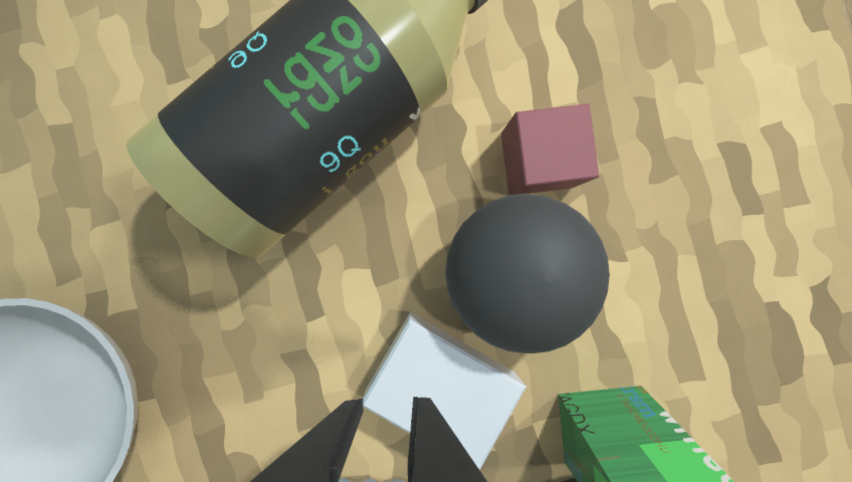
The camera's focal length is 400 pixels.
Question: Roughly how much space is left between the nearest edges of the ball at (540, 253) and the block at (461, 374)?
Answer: 1.1 centimetres.

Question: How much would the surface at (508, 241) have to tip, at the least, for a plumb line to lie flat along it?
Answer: 55 deg.

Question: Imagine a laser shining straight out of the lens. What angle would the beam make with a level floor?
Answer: 88 deg.

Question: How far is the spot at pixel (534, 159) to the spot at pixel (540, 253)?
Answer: 5.3 centimetres.

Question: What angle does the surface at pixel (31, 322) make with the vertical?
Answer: 43 deg.

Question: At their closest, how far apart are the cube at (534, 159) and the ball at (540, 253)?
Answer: 0.4 centimetres.

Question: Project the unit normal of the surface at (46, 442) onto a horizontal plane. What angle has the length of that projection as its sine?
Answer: 0 deg.

